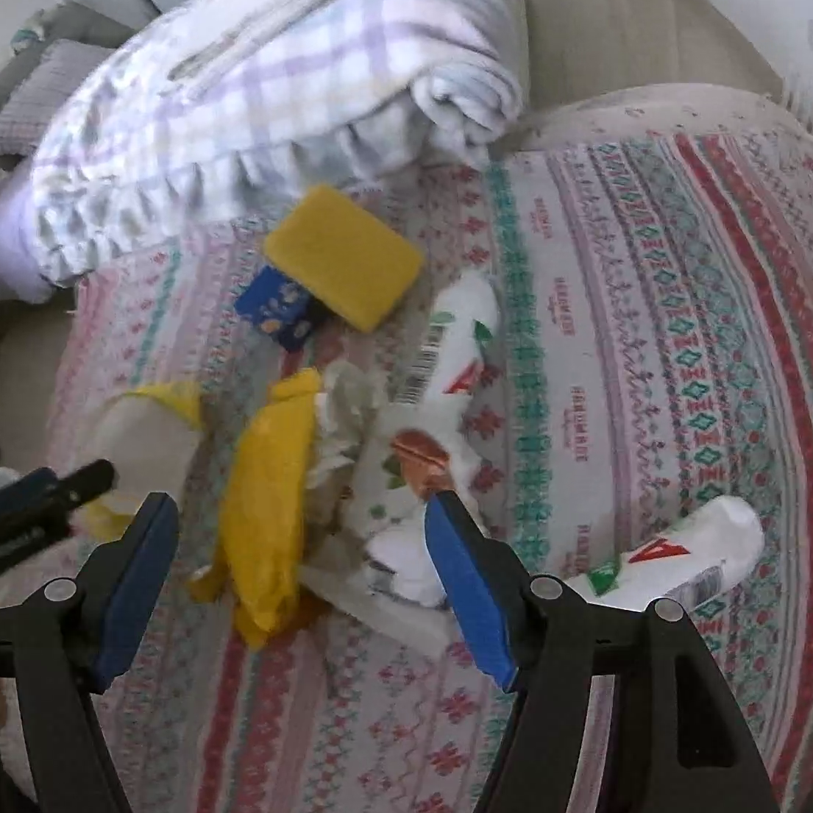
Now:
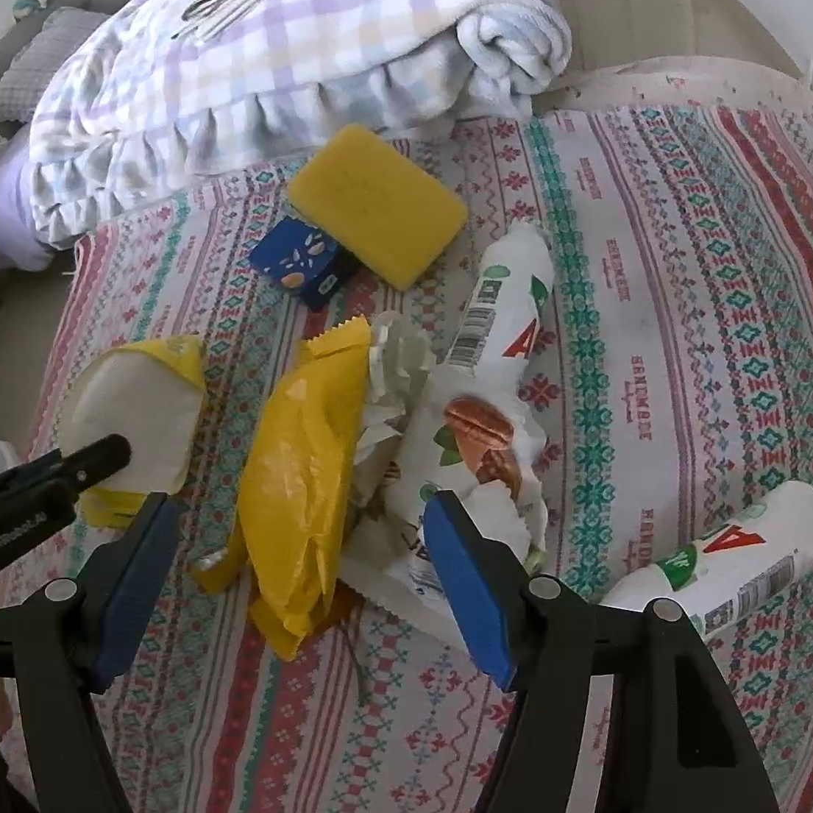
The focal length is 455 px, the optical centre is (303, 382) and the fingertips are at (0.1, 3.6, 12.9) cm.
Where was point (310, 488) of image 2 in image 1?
[276, 508]
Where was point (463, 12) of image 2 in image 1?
[415, 75]
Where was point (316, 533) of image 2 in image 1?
[280, 546]
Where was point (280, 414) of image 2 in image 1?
[252, 449]
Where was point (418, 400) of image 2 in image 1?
[368, 433]
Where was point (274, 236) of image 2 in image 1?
[257, 283]
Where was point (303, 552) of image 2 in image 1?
[270, 561]
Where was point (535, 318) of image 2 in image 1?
[477, 357]
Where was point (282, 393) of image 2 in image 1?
[254, 432]
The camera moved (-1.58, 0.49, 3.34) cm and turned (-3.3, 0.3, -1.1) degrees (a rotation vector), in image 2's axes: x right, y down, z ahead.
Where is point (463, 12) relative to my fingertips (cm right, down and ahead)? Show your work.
Same point in image 1: (415, 75)
Lens distortion: too large to triangulate
Depth: about 15.8 cm
Right of the camera: about 7.9 cm
Down from the camera: about -18.3 cm
From the fingertips = (right, down, depth) - fingertips = (7.9, -18.3, 15.8) - (0.1, 3.6, 12.9) = (7.8, -21.9, 2.9) cm
Is that point where the fingertips would close? no
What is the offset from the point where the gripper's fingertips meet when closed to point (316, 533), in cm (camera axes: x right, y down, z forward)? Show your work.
Same point in image 1: (280, 546)
Lens distortion: small
With the camera's turn undone = (280, 546) rotated by (3.3, -0.3, 1.1) degrees = (275, 517)
Parallax in x = 275 - 316 = -41 px
Pixels from centre = 275 - 303 = -28 px
Depth = (focal length * move right - pixels from centre * move ahead) / parallax = (455 * (-1.58) - (-28) * 3.34) / (-41) = (-718.9 - (-93.52)) / (-41) = -625.38 / (-41) = 15.3 cm
Right of the camera: about 0.5 cm
Down from the camera: about 5.3 cm
From the fingertips = (right, down, depth) - fingertips = (0.5, 5.3, 15.3) - (0.1, 3.6, 12.9) = (0.4, 1.7, 2.4) cm
Is that point where the fingertips would close? no
